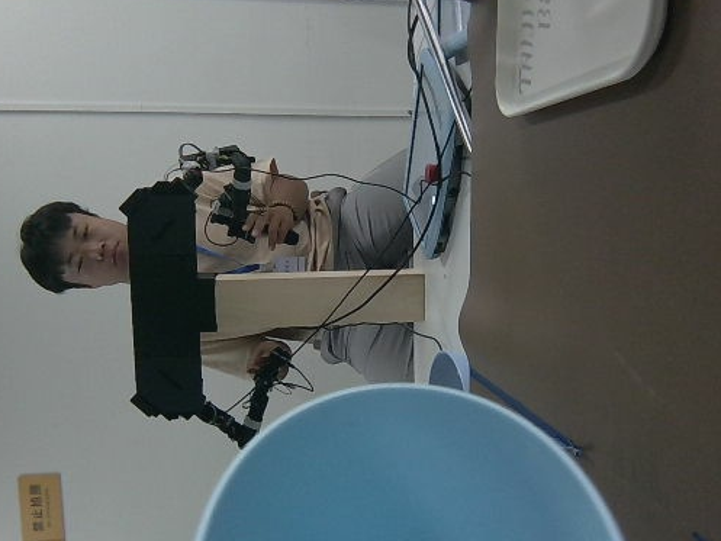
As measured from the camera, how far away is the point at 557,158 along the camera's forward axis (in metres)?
0.479

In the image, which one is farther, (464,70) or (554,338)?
(464,70)

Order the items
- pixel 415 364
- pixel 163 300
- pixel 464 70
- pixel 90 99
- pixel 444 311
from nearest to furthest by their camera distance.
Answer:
pixel 464 70
pixel 444 311
pixel 163 300
pixel 415 364
pixel 90 99

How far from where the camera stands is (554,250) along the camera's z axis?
1.599ft

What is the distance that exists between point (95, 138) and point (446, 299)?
5.830 ft

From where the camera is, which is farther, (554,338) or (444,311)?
(444,311)

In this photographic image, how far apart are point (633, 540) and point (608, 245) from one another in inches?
6.86

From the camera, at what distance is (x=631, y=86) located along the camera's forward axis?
0.383m

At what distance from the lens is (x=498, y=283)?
603 mm

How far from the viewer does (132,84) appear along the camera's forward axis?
7.993 ft

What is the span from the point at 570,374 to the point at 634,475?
0.300 ft

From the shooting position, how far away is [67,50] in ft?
7.856

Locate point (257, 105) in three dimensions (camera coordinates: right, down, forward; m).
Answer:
(-0.381, -0.610, 2.506)

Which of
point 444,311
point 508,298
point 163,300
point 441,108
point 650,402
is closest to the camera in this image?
point 650,402

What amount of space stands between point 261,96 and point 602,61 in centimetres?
221.7

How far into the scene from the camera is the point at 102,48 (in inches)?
94.94

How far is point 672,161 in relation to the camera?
34.9 centimetres

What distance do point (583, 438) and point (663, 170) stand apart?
190mm

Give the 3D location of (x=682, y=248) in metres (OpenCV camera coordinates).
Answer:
(0.162, -0.011, 0.342)

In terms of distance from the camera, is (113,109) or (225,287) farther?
(113,109)

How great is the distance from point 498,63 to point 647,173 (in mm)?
220

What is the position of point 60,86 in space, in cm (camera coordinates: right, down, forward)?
(-106.6, -65.4, 239.9)

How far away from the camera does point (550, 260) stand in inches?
19.41
